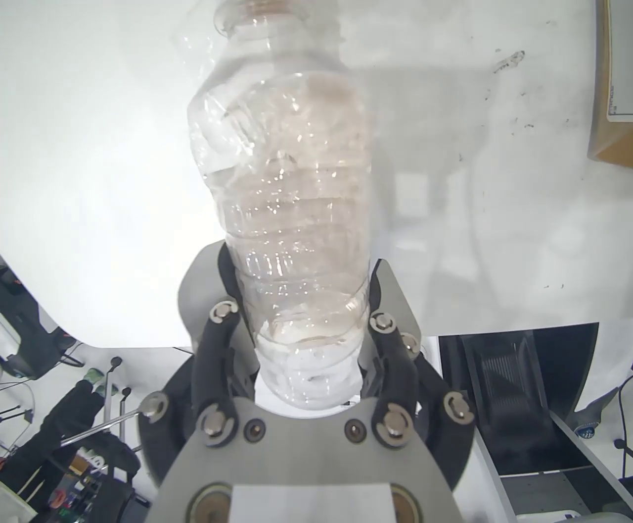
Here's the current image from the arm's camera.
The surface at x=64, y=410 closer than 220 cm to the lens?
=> yes
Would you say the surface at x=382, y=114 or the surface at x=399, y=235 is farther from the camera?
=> the surface at x=399, y=235
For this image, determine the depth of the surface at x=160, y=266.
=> 18 cm
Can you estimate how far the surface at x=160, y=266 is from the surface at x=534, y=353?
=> 79 cm
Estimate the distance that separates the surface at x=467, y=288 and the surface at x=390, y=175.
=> 8 cm
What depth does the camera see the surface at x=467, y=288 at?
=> 14 cm
